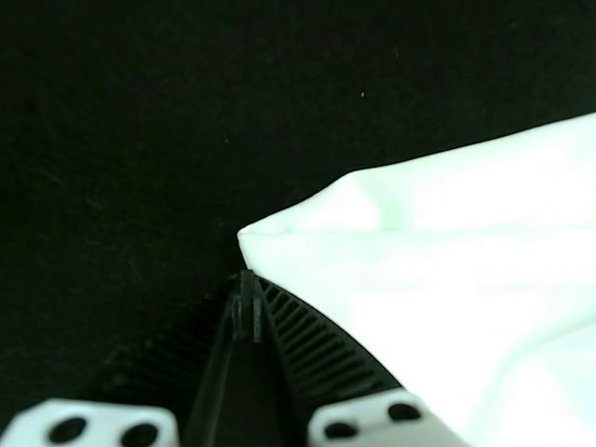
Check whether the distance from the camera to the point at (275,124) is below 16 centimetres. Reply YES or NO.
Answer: YES
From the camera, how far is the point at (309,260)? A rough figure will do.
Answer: 13 centimetres
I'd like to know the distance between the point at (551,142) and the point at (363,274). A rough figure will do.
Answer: 7 centimetres
